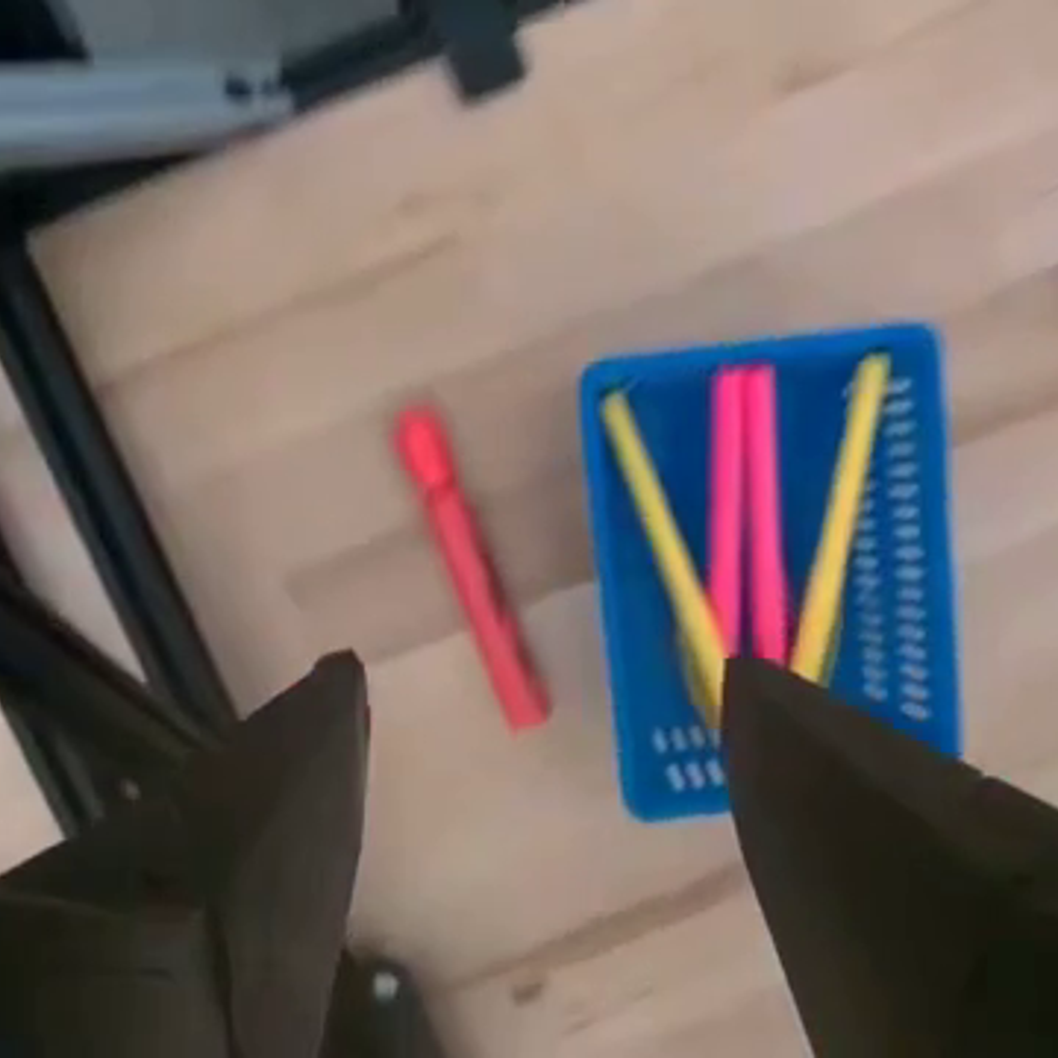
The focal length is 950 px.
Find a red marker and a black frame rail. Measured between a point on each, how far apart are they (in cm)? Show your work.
Red marker: pixel (471, 565), depth ≈ 34.2 cm
Black frame rail: pixel (89, 504), depth ≈ 33.6 cm
Offset across the image ≈ 13.7 cm
Depth offset = 34.2 - 33.6 = 0.6 cm
Distance = √(offset across the image² + depth offset²) = √(13.7² + 0.6²) = 13.7 cm
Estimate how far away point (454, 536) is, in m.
0.342
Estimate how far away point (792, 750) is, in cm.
8.6
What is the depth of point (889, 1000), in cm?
7.2
